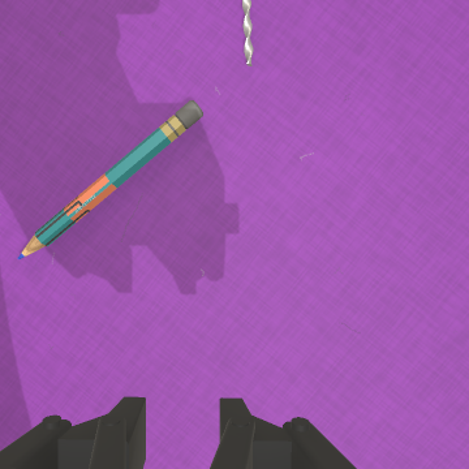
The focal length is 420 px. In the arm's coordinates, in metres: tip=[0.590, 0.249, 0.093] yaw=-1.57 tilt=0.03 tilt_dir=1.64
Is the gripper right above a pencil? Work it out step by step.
Pencil: at (115, 177)
Going straight down, the gripper lands at: (199, 351)
Gap right in the image: about -0.039 m
Gap up in the image: about 0.084 m
Image right, in the arm's axes = (cos(yaw), sin(yaw)) = (cos(-1.57), sin(-1.57)) = (0.001, -1.000)
Image up, in the arm's axes = (-sin(yaw), cos(yaw)) = (1.000, 0.001)
Move = gap right * image right + gap up * image up = -0.039 * (0.001, -1.000) + 0.084 * (1.000, 0.001) = (0.084, 0.039) m
Target = tip + move = (0.590, 0.249) + (0.084, 0.039) = (0.674, 0.288) m
Length of the move = sqrt(0.084^2 + 0.039^2) = 0.093 m
Lined up (within 0.02 m)? 0.093 >= 0.02, so no
